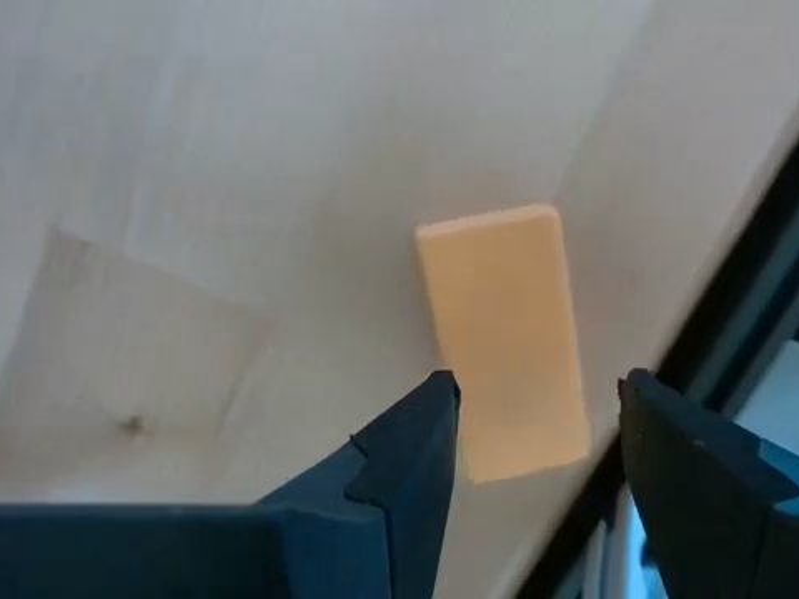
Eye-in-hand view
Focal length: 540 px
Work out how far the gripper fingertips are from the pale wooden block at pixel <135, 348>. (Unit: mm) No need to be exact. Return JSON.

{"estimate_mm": 95}

